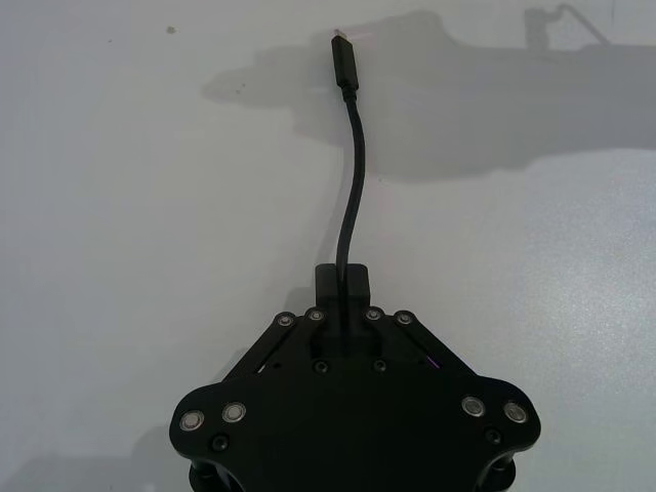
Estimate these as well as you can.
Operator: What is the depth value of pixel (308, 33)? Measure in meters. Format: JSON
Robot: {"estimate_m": 0.241}
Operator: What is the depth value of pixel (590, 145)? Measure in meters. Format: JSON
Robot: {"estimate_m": 0.204}
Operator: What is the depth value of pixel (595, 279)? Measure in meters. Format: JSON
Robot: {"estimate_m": 0.180}
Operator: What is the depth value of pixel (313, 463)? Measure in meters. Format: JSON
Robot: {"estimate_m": 0.090}
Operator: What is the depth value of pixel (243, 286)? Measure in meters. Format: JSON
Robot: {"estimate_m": 0.195}
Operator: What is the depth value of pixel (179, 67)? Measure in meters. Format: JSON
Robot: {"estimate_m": 0.242}
